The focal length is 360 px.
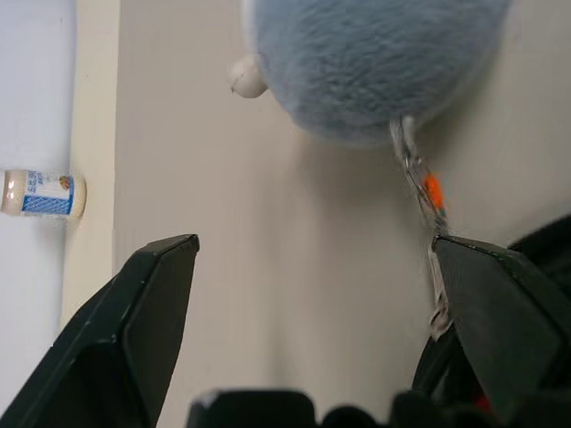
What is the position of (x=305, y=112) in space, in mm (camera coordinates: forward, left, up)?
(105, -6, 29)

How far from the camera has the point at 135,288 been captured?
2.61 inches

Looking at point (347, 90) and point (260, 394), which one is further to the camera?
point (347, 90)

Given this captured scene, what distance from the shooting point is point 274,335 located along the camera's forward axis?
20.7cm

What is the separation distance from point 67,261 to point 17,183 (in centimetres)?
16.6

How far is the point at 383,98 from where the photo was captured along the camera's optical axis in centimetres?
9.4

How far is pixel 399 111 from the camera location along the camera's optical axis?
0.097 metres

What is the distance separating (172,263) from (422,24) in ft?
0.261

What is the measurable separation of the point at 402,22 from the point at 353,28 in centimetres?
1.1

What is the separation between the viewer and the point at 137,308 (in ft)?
0.208

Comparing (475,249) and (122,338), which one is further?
(475,249)

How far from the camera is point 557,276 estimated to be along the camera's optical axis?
98 mm

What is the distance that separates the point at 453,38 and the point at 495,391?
80mm

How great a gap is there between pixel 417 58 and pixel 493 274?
54mm

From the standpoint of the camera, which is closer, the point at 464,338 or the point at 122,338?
the point at 122,338

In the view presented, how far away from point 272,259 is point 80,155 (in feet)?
1.800

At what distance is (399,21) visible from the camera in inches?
3.28

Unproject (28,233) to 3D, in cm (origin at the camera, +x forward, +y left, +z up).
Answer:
(60.6, 43.6, -3.3)

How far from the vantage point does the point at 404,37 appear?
3.34 inches

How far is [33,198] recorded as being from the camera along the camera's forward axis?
1.792 feet

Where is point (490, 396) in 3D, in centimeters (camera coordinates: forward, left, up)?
(7.4, -4.3, -3.8)
